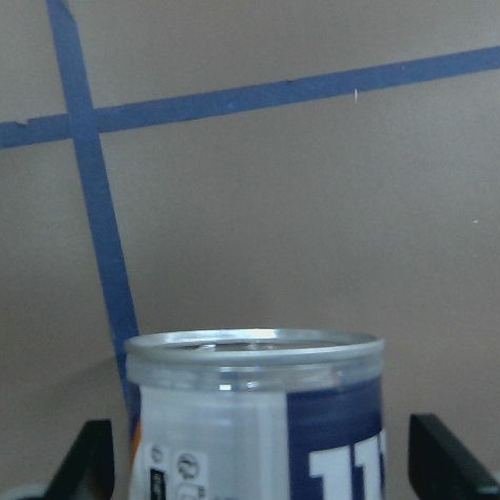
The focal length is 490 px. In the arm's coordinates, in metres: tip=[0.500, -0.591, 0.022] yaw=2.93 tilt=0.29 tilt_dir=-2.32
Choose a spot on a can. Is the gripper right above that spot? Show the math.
Can: pixel (256, 420)
Going straight down, the gripper lands at: (257, 428)
Error right in the picture ≈ -0.006 m
Error up in the picture ≈ 0.007 m
Picture right, in the arm's axes = (cos(yaw), sin(yaw)) = (cos(2.93), sin(2.93)) = (-0.978, 0.210)
Picture up, in the arm's axes = (-sin(yaw), cos(yaw)) = (-0.210, -0.978)
Move = error right * picture right + error up * picture up = -0.006 * (-0.978, 0.210) + 0.007 * (-0.210, -0.978) = (0.004, -0.008) m
Target = tip + move = (0.500, -0.591) + (0.004, -0.008) = (0.504, -0.599) m
Length of the move = sqrt(0.004^2 + (-0.008)^2) = 0.009 m
Lined up (within 0.02 m)? 0.009 < 0.02, so yes
